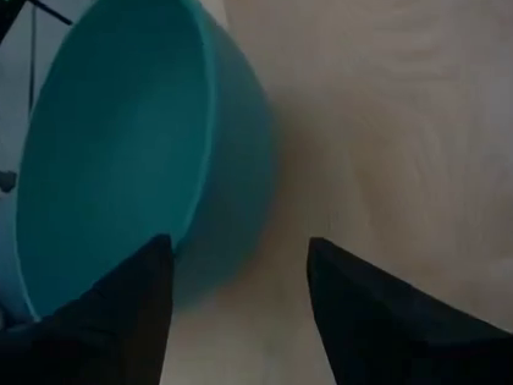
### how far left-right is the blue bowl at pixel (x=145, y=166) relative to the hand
0.040 m left

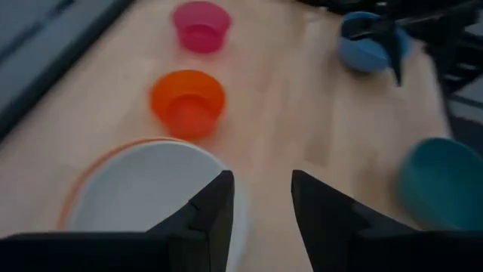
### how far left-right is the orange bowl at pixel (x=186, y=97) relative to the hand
0.110 m left

